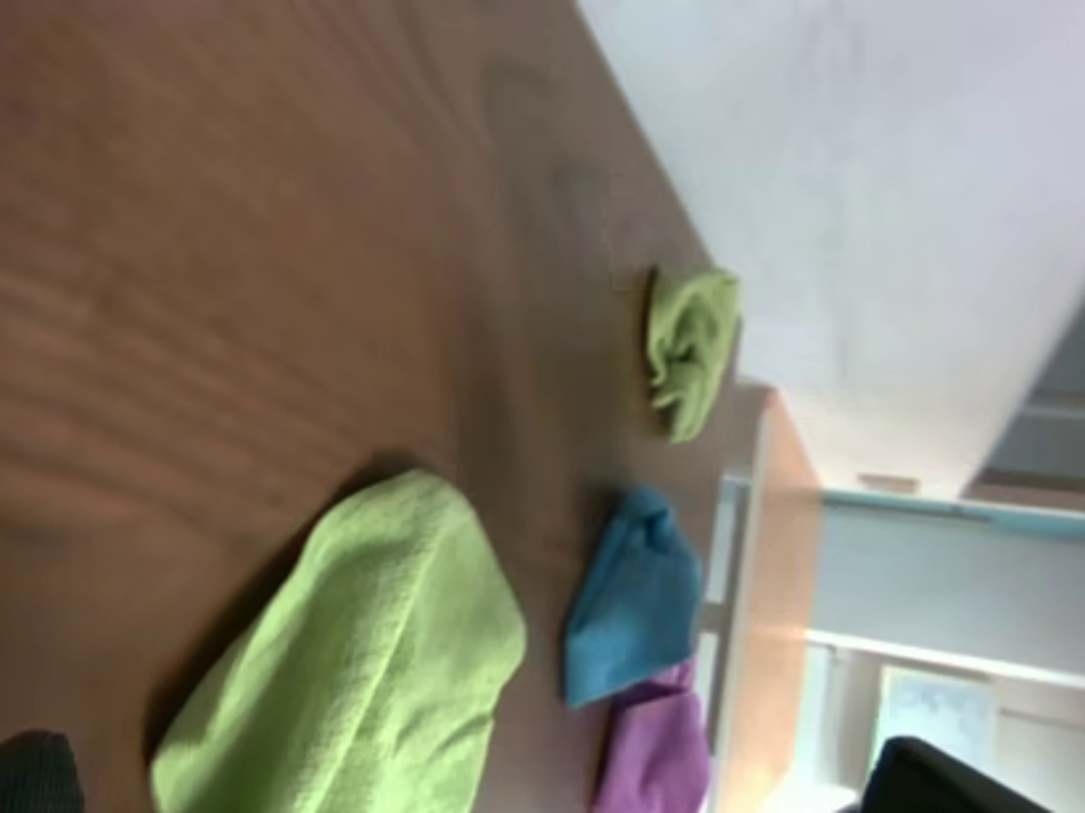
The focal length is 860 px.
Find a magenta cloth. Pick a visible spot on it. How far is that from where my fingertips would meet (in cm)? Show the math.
Where the fingertips would meet: pixel (454, 780), depth ≈ 9.5 cm
Magenta cloth: pixel (653, 787), depth ≈ 75.2 cm
Ahead = object depth - fingertip depth = 75.2 - 9.5 = 65.7 cm
Right of the fingertips ≈ 16.8 cm
Down from the fingertips ≈ 24.0 cm
Straight-line distance = √(ahead² + right² + down²) = √(65.7² + 16.8² + 24.0²) = 71.9 cm
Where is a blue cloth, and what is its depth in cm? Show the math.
Position in the image: (642, 595)
Edges: (619, 691), (656, 493)
Size in the image = √((656 - 619)² + (691 - 493)²) = 201 px
Real size ≈ 16.1 cm
Distance = focal length · real size / size in the image = 860 · 16.1 / 201 = 68.9 cm
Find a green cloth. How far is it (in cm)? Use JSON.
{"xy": [695, 307], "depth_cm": 73.8}
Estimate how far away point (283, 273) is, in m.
0.312
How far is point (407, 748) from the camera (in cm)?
42.2
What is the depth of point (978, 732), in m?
3.278
